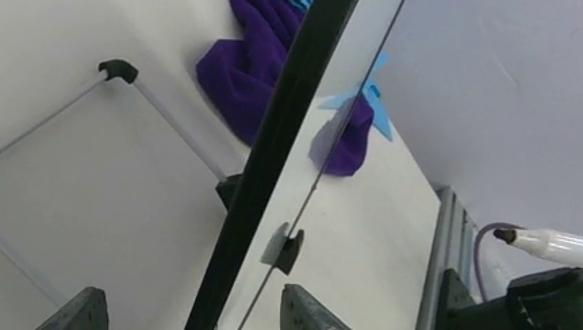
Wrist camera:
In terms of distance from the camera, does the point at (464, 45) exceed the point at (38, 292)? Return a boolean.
True
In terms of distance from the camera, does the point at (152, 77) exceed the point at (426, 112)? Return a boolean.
False
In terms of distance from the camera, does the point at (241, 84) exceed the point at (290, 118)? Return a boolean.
True
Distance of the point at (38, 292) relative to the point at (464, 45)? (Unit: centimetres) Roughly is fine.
67 cm.
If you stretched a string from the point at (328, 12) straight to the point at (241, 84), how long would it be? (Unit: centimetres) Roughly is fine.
35 cm.
